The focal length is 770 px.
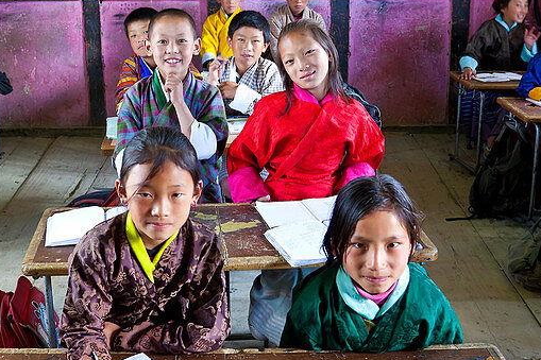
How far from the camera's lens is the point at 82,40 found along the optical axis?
6.17 meters

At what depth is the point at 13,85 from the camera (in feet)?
20.7

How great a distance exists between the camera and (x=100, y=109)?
21.0 ft

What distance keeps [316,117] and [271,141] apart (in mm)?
194

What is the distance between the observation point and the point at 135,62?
4.39 metres

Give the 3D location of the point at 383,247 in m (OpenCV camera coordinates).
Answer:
(0.25, 0.15, 1.79)

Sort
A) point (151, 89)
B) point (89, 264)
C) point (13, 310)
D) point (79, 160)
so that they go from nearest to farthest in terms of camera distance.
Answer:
point (89, 264)
point (13, 310)
point (151, 89)
point (79, 160)

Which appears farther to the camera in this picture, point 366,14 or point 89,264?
point 366,14

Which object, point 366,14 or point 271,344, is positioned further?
point 366,14

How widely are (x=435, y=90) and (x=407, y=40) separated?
19.6 inches

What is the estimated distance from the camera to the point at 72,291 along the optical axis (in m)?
1.84

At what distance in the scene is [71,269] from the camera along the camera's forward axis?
184 cm

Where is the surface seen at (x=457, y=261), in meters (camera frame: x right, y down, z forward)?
(0.94, 0.41, 4.07)

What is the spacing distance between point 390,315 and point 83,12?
4.92 meters

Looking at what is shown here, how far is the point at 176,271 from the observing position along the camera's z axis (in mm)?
1911

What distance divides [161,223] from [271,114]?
1.16 metres

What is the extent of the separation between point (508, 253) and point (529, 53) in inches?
92.7

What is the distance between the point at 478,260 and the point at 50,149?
11.3ft

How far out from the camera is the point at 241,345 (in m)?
2.26

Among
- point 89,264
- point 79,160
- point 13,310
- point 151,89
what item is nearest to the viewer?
point 89,264

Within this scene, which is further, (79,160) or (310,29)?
(79,160)

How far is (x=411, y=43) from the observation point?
21.0 ft

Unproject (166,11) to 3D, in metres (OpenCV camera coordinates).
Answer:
(-0.41, -0.66, 2.94)
